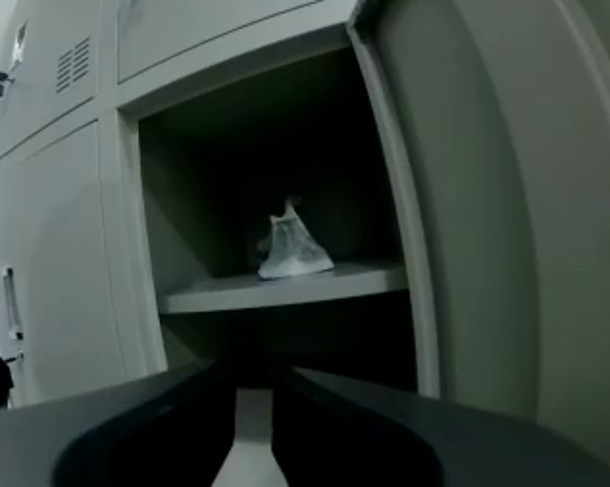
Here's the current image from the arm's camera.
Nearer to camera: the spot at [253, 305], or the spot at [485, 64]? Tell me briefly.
The spot at [485, 64], I think.

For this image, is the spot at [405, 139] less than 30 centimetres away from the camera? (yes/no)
Yes

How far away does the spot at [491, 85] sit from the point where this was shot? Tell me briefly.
I'd say 11.9 centimetres.

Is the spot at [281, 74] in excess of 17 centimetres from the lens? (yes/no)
Yes

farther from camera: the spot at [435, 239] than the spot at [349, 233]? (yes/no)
No

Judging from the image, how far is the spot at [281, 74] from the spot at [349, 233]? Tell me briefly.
The distance is about 37.9 centimetres.

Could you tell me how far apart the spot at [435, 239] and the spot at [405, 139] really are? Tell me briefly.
Somewhere around 7.5 centimetres.

